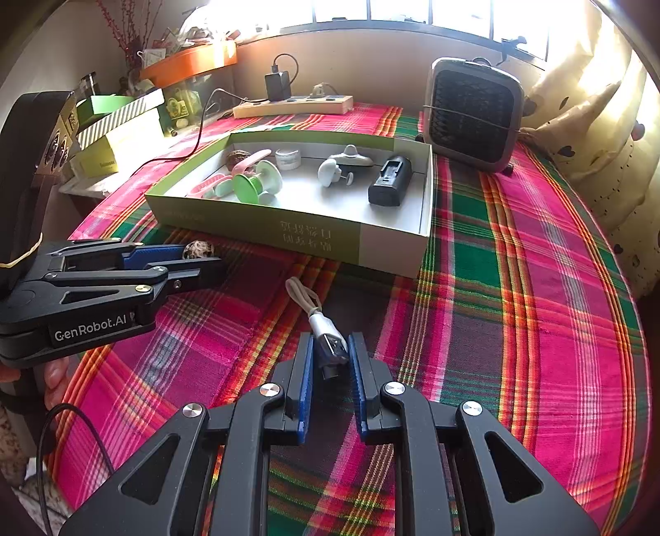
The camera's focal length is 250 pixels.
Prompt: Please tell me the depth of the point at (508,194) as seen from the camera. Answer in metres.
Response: It's roughly 0.22 metres from the lens.

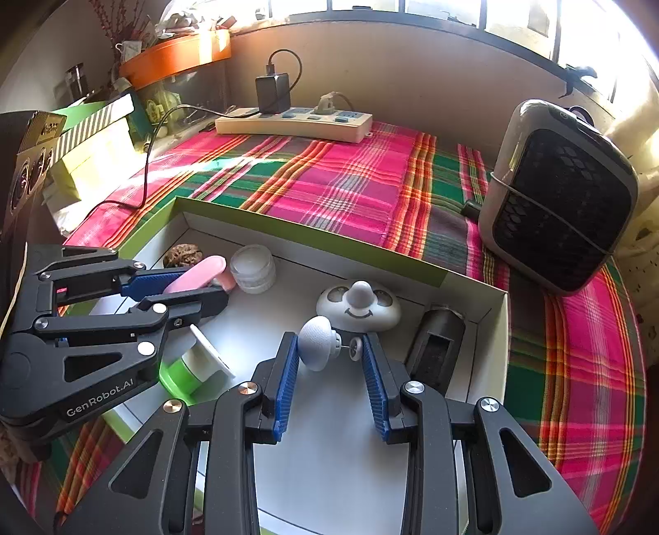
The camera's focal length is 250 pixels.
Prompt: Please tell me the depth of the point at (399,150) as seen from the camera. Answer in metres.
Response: It's roughly 0.29 metres from the lens.

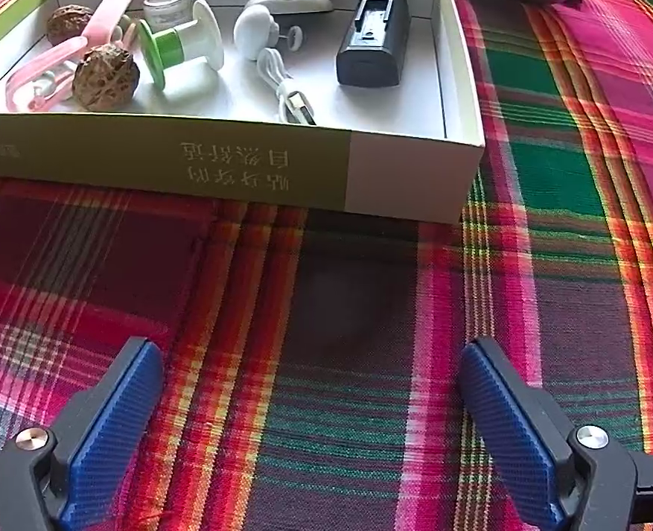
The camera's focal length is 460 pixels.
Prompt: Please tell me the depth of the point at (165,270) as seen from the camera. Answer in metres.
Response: It's roughly 0.14 metres from the lens.

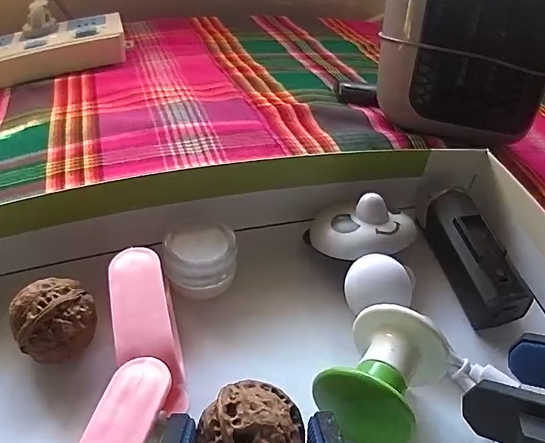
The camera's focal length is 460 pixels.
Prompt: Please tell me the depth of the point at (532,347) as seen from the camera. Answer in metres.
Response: It's roughly 0.13 metres from the lens.

